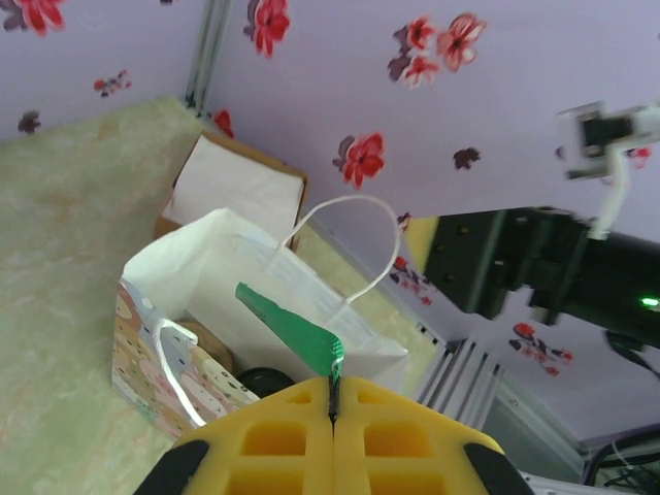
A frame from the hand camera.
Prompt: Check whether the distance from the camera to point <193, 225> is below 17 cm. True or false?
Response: false

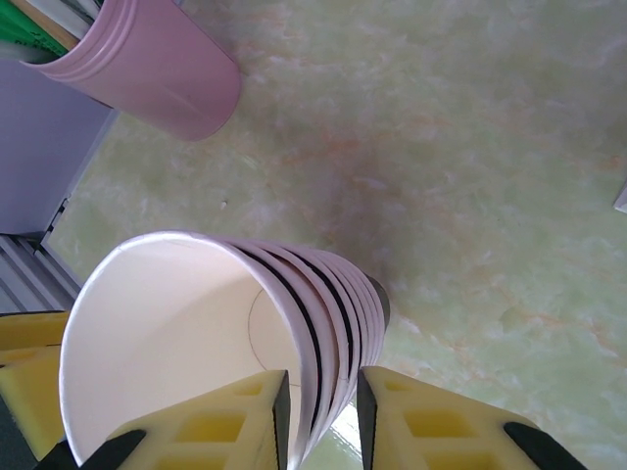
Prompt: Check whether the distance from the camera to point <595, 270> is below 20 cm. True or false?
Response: false

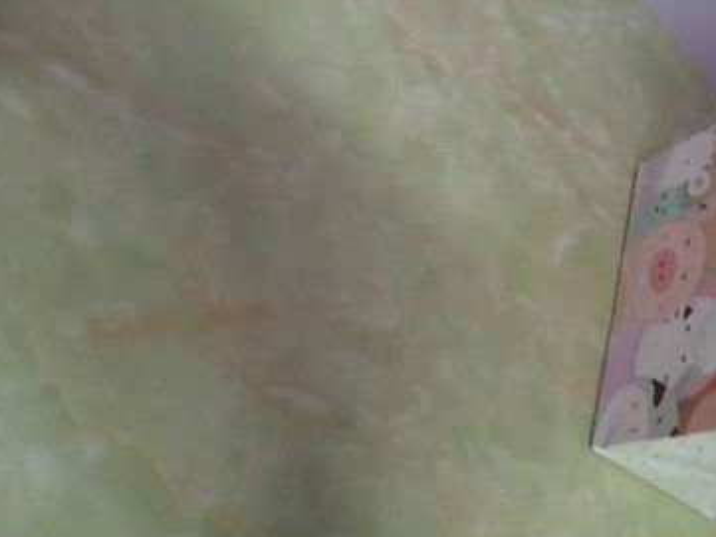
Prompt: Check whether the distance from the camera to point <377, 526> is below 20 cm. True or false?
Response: false

